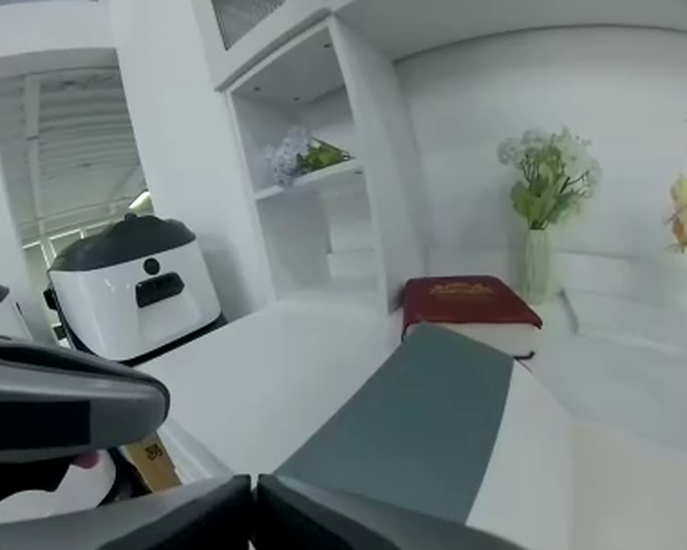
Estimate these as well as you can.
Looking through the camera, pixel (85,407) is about 6 centimeters away.
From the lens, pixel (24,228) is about 262 centimeters away.
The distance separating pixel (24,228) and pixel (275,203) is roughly 531 centimeters.
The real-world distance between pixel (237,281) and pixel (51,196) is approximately 446 centimeters.
